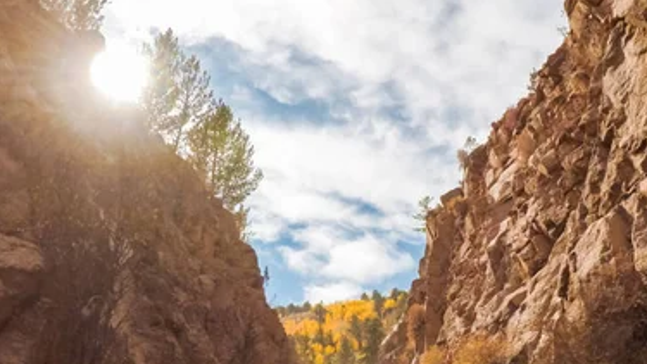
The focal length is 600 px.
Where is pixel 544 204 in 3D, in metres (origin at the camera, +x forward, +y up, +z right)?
(34.56, -1.33, 12.91)

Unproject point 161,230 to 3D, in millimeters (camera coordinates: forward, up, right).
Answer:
(25362, -2050, -6744)

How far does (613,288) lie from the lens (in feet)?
67.4

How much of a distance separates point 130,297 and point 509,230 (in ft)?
93.5

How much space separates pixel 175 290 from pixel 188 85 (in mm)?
18660

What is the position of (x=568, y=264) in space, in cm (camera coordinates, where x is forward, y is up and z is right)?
(2653, -375, 1108)

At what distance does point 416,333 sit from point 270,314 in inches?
1060

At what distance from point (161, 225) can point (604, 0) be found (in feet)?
82.9

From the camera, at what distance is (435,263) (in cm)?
6259

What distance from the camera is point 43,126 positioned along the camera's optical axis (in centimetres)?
1603

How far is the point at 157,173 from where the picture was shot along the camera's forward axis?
29.3 m

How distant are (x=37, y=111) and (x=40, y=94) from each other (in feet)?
5.19

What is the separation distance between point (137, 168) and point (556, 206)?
22139mm

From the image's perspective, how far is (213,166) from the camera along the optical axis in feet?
139

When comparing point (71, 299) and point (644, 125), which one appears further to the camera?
point (644, 125)

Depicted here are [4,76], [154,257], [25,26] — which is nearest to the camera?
[4,76]

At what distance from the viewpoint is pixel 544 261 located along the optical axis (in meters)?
33.3

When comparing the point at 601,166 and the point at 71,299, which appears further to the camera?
the point at 601,166

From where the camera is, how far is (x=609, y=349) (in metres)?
19.8

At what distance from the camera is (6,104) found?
1511 cm

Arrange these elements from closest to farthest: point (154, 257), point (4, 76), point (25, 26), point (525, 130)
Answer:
point (4, 76) → point (25, 26) → point (154, 257) → point (525, 130)

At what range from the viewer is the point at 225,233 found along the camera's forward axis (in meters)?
35.2

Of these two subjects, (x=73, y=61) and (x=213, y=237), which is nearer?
(x=73, y=61)
